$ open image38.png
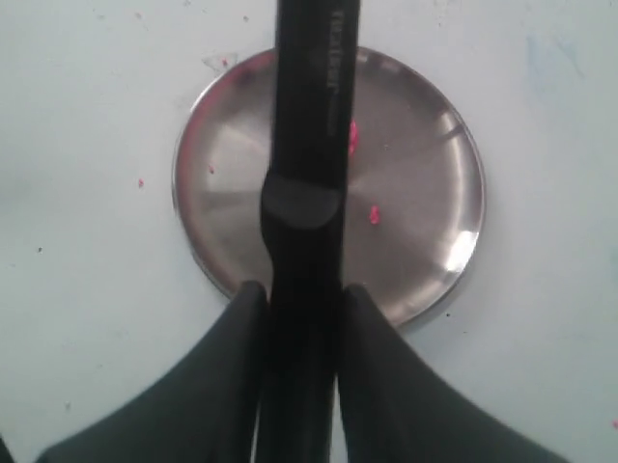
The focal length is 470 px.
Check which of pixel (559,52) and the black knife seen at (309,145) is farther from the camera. Pixel (559,52).
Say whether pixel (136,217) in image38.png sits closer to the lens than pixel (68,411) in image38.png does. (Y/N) N.
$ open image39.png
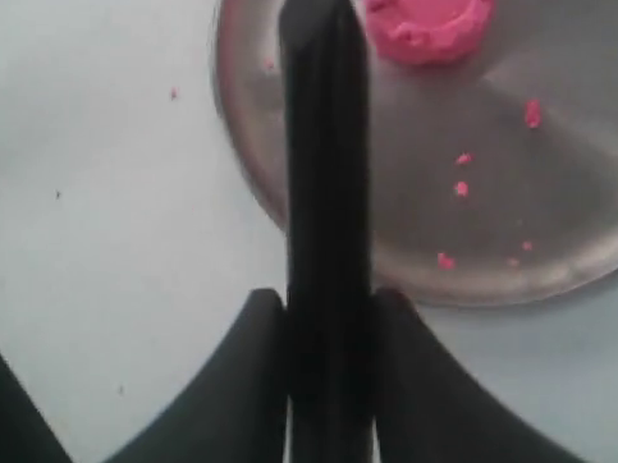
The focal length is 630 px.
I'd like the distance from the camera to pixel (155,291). About 33.3 cm.
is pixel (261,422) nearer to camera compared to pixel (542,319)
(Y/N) Y.
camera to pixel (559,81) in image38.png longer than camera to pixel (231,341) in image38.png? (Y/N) Y.
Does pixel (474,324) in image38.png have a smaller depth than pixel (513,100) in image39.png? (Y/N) N.
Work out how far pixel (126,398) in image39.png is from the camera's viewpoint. About 32.8 cm.
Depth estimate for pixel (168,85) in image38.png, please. About 42.5 cm.
